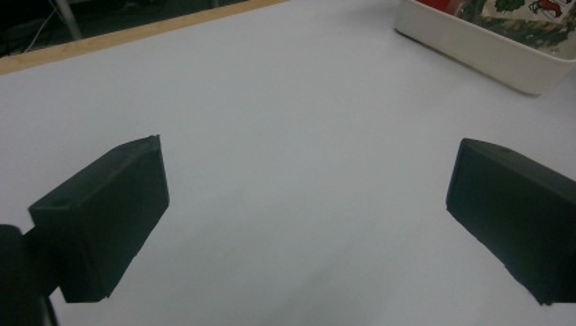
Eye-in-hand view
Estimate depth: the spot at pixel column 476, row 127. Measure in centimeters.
30.0

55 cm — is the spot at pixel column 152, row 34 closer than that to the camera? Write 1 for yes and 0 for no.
1

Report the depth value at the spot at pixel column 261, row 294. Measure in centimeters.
17.1

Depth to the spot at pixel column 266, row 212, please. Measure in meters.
0.209

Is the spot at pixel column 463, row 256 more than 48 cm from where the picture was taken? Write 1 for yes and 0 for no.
0

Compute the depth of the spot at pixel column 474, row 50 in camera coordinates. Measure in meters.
0.363

